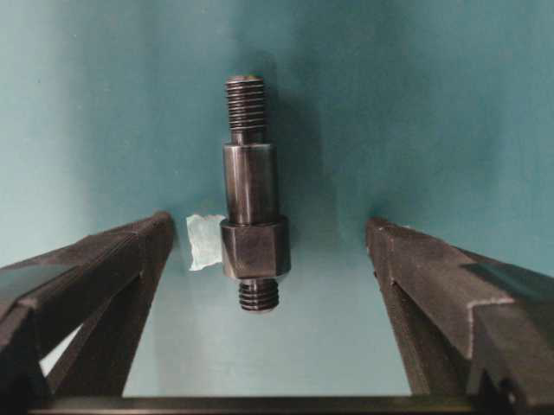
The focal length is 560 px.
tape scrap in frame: yes
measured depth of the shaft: 161 mm
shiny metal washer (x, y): no shiny metal washer visible
